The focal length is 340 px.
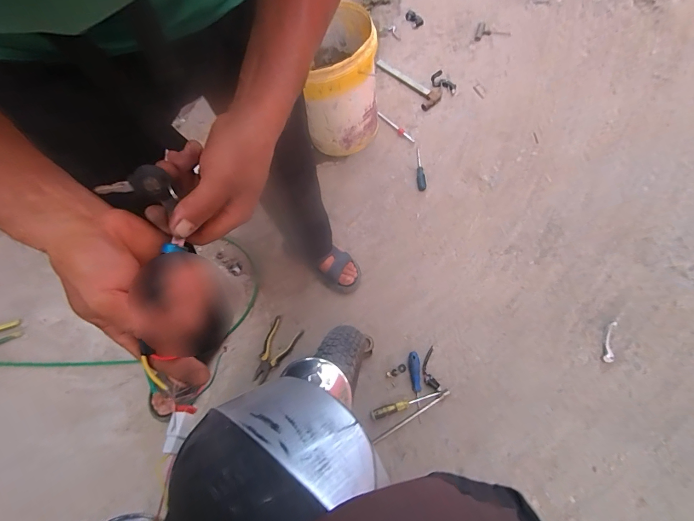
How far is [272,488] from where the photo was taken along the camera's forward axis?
17.6 cm

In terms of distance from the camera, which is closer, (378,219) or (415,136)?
(378,219)

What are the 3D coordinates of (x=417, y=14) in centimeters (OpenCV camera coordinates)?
(33.5, -116.4, 158.6)

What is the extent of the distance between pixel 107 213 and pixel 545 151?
4.346ft

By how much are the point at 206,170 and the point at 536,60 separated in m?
1.605

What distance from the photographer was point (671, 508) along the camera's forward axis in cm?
76.2

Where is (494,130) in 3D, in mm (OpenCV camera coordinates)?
(555, -490, 1261)

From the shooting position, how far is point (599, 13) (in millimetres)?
1494

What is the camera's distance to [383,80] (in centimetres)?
141.5

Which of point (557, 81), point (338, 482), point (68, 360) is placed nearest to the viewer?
point (338, 482)

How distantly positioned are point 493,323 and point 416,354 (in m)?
0.245

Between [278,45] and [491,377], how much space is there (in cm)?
93.2

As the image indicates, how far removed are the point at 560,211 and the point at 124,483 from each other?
1460mm

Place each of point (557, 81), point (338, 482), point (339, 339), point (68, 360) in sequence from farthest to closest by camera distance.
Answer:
point (557, 81) → point (68, 360) → point (339, 339) → point (338, 482)

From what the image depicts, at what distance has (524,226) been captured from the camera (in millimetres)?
1083

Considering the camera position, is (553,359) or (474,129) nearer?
(553,359)

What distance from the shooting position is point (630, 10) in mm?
1460

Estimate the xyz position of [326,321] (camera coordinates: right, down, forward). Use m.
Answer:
(-0.062, 0.190, 1.047)

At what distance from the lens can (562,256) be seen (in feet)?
3.392

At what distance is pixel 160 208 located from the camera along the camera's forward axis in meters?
0.281

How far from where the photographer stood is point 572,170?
115.3cm

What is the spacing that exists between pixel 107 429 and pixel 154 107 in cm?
87.9
